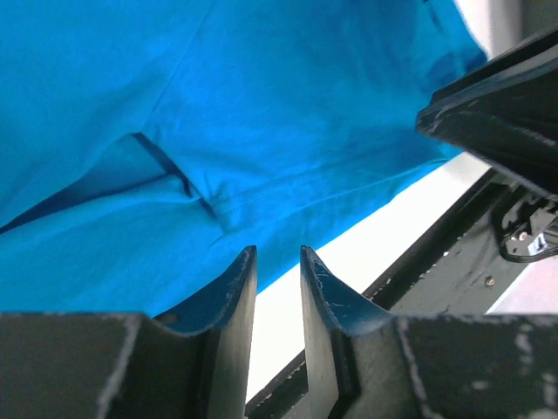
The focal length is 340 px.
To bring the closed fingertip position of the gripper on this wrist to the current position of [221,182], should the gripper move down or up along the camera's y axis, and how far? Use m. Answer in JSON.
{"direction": "up", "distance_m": 0.034}

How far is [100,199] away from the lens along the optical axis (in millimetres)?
162

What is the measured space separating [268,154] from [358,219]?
8.4cm

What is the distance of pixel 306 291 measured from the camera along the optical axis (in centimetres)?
12.1

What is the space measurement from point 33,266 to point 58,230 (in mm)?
21

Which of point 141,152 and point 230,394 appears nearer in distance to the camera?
point 230,394

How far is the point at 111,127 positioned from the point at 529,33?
0.318 meters

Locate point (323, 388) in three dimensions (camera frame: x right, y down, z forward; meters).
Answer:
(0.009, 0.040, 0.076)

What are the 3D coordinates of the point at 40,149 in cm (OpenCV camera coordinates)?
(-10.5, -2.7, 14.7)

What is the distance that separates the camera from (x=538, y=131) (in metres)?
0.150

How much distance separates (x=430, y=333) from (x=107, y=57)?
16.7 centimetres

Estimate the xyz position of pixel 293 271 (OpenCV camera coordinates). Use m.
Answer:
(0.008, 0.041, 0.238)

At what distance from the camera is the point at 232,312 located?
7.9cm

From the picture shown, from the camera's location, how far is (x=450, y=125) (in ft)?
0.579

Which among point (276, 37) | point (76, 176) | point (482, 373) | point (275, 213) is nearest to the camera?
point (482, 373)

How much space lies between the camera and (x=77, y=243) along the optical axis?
0.165m

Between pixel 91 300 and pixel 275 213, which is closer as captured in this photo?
pixel 91 300

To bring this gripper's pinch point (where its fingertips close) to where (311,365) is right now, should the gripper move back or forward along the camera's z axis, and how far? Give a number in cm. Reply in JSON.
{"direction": "back", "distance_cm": 4.4}

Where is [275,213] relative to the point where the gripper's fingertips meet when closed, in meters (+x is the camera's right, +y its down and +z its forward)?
(-0.002, -0.017, 0.059)

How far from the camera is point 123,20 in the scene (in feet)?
0.481

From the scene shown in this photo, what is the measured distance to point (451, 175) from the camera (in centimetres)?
28.7

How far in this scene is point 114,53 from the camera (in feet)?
0.487

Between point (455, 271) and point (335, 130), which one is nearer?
point (335, 130)

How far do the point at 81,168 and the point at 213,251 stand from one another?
79 mm

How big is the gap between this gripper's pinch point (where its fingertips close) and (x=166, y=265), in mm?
74

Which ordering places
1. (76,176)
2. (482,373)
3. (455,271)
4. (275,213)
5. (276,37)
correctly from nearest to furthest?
(482,373), (76,176), (276,37), (275,213), (455,271)

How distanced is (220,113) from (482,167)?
0.817 feet
